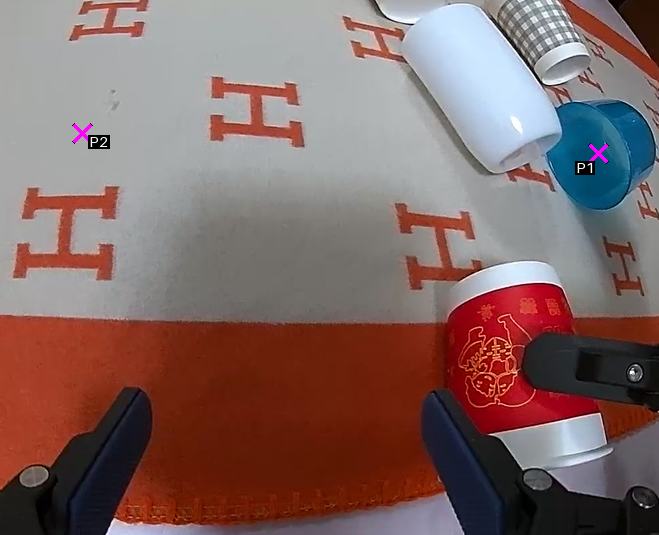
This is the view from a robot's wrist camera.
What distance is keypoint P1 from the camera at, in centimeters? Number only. 22.3
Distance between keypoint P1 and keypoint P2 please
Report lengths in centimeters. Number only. 30.0
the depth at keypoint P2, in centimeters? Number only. 16.3
